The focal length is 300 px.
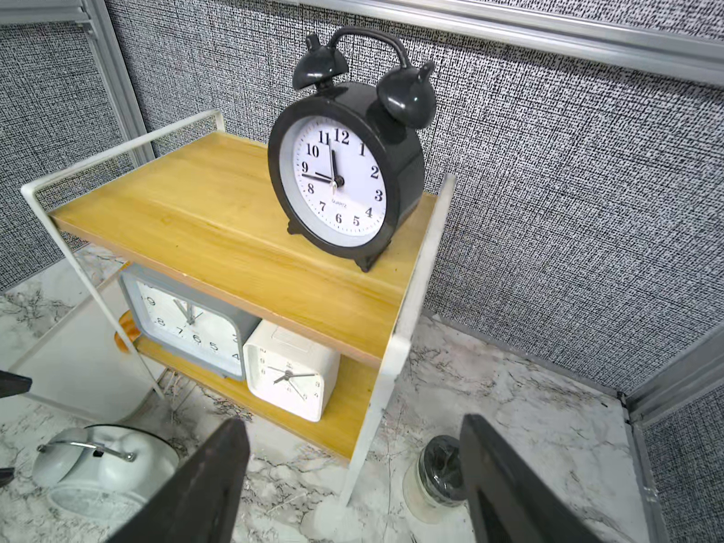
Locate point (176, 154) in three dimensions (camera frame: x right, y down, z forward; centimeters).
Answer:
(-19.7, -11.6, 31.3)

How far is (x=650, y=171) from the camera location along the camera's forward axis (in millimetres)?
404

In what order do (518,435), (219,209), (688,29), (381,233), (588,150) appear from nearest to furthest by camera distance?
(381,233)
(219,209)
(688,29)
(588,150)
(518,435)

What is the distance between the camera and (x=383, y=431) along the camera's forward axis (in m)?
0.48

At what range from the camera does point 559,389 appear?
57.5 cm

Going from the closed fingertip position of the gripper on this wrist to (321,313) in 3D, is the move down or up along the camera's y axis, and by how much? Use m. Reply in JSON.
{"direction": "up", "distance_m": 0.023}

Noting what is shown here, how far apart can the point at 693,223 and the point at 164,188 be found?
0.64 metres

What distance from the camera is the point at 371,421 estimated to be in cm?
22.0

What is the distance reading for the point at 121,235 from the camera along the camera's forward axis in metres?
0.23

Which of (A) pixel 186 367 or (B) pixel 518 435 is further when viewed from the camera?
(B) pixel 518 435

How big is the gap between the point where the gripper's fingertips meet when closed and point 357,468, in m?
0.23

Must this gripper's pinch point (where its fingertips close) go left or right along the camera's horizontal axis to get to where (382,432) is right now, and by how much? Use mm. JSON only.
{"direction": "right", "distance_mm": 33}

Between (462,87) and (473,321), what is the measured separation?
427 millimetres

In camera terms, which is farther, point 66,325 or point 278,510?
point 66,325

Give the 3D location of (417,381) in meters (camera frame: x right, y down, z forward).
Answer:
(0.098, 0.181, 0.550)

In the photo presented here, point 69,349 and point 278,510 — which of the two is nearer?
point 278,510

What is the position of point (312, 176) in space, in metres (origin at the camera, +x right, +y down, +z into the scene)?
(-0.035, -0.062, 0.208)

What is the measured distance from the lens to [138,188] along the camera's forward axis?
0.27 metres

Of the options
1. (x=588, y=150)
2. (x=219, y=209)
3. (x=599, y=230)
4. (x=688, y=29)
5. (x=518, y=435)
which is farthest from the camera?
(x=518, y=435)

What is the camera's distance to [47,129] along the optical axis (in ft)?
1.96

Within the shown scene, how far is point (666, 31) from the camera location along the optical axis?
0.31 metres

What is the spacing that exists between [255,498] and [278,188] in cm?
39.2

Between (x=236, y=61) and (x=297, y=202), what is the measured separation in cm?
48.9

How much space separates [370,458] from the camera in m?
0.46

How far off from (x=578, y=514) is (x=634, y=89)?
20.62 inches

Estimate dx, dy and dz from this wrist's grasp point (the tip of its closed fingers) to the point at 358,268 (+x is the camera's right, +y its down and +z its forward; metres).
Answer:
(-0.001, -0.051, 0.133)

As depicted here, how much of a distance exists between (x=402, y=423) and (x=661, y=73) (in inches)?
20.38
